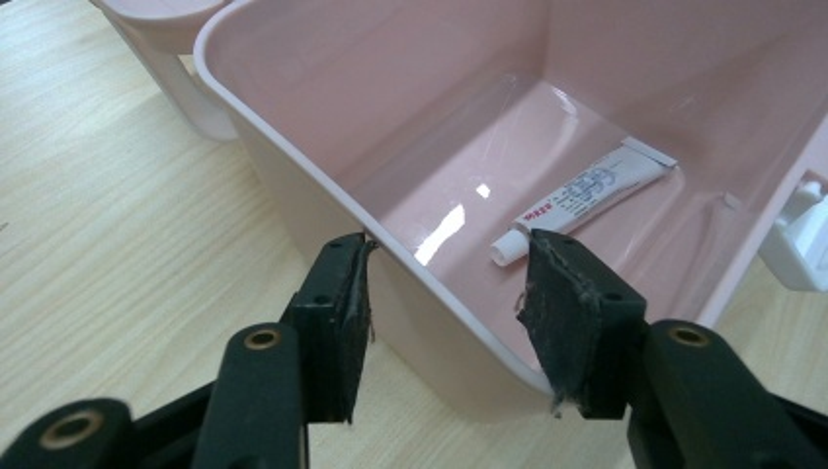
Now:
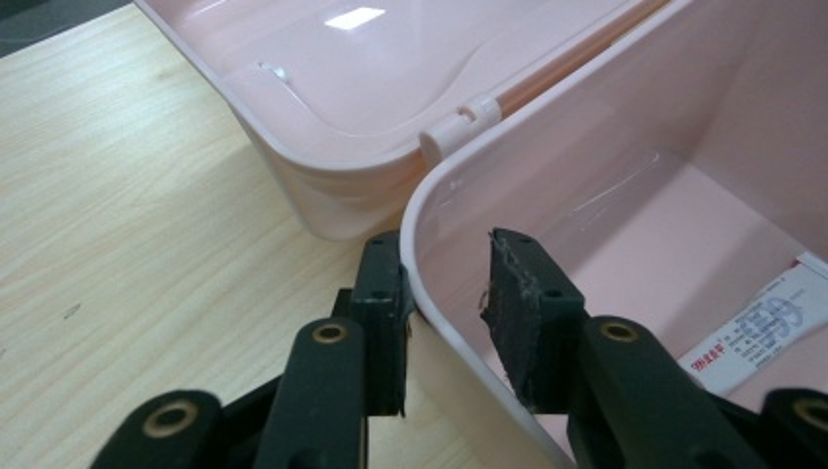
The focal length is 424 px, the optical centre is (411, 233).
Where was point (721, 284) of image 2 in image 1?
[562, 167]
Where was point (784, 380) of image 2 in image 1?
[607, 232]
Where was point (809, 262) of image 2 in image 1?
[630, 143]
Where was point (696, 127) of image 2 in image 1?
[538, 45]
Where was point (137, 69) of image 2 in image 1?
[61, 36]
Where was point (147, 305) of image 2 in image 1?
[70, 218]
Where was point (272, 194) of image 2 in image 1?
[183, 127]
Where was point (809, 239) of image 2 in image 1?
[632, 127]
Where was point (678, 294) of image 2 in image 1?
[526, 176]
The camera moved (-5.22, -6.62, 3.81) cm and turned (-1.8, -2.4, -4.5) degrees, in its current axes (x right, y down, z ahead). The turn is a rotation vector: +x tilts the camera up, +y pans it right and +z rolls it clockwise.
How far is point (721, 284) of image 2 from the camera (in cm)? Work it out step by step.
Match in image 1: (562, 167)
Lens distortion: small
With the camera's turn undone = (562, 167) rotated by (1.8, 2.4, 4.5) degrees = (589, 165)
Shift in x = 589 - 721 = -132 px
Pixels from centre = 589 - 411 = 178 px
Depth = (focal length · move right - pixels from centre · move ahead) / shift = (424 · (-5.22) - 178 · 3.81) / (-132) = (-2213.28 - 678.18) / (-132) = -2891.46 / (-132) = 21.9 cm
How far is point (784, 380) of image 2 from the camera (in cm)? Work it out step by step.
Match in image 1: (607, 232)
Lens distortion: small
With the camera's turn undone = (607, 232) rotated by (1.8, 2.4, 4.5) degrees = (629, 235)
Shift in x = 629 - 784 = -155 px
Pixels from centre = 629 - 411 = 218 px
Depth = (focal length · move right - pixels from centre · move ahead) / shift = (424 · (-5.22) - 218 · 3.81) / (-155) = (-2213.28 - 830.58) / (-155) = -3043.86 / (-155) = 19.6 cm
